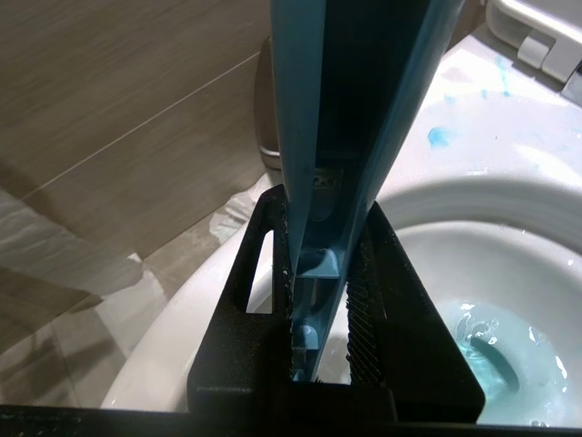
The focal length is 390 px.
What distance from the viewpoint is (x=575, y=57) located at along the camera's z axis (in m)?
0.267

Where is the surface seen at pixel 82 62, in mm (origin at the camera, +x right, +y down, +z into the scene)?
(-247, -185, 452)

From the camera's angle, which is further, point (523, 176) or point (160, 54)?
point (160, 54)

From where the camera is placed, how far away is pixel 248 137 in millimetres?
711

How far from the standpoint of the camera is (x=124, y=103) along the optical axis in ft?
1.706

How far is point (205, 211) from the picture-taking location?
30.89 inches

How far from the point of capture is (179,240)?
0.787 meters

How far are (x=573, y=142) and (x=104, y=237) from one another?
0.661m

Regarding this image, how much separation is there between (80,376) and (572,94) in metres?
0.800

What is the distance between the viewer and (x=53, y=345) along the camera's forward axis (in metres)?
0.723

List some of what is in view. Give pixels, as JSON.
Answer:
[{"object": "slim brush handle", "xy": [312, 182]}]

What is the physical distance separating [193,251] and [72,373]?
0.308m

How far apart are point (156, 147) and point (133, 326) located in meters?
0.340

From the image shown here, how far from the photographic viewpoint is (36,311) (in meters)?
0.707

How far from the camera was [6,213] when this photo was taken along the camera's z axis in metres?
0.426

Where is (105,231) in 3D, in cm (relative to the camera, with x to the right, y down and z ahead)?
(-32.1, 2.2, 66.4)

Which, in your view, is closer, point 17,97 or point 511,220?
point 511,220

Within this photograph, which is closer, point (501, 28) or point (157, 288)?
point (501, 28)
